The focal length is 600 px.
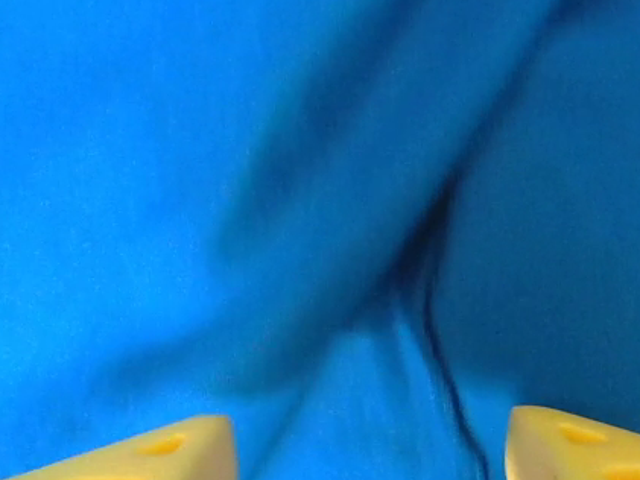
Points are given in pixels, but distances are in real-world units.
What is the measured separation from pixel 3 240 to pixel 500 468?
119 millimetres

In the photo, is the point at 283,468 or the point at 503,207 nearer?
the point at 503,207

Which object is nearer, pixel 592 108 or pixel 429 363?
pixel 592 108

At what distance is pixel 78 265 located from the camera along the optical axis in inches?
5.29

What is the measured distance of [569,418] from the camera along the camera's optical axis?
0.083 metres

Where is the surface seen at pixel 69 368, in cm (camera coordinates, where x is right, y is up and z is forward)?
(-5.8, -3.0, 14.4)

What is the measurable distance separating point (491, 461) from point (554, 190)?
0.168 feet

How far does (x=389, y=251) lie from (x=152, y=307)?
55 mm

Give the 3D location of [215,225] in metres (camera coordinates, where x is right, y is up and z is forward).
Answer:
(-0.020, 0.003, 0.118)

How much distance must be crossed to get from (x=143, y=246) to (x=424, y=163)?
0.063 metres

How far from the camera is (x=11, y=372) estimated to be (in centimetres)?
15.2

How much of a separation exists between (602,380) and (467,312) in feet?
0.081

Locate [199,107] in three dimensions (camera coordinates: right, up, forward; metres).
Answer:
(-0.023, 0.025, 0.113)

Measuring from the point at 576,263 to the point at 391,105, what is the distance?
4.0 centimetres

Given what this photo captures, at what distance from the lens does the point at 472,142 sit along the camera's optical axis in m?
0.094

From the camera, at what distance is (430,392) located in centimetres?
10.9

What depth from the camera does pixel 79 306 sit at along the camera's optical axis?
0.137 m

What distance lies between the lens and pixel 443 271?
0.103m

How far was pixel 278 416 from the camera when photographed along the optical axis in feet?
0.405

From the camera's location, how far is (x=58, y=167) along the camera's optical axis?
13.0cm

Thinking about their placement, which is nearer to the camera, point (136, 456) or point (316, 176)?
point (136, 456)
